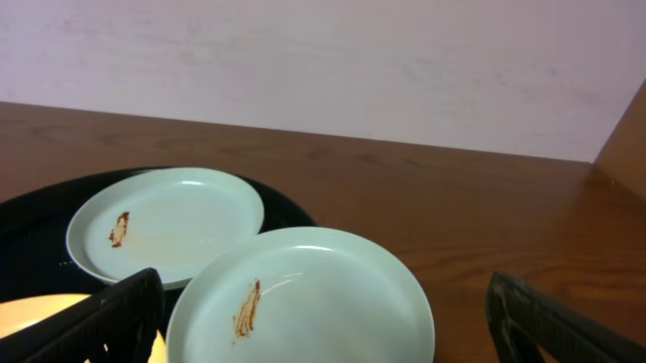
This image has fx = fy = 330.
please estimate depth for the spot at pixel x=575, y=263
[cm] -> Approx. 40 centimeters
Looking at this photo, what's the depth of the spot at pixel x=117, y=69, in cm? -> Approx. 58 centimeters
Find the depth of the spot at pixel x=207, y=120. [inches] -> Approx. 25 inches
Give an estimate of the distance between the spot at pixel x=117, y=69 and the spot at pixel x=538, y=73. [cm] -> Approx. 76 centimeters
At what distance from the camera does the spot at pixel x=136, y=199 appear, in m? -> Approx. 0.37 meters
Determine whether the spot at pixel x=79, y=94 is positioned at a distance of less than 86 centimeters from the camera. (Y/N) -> Y
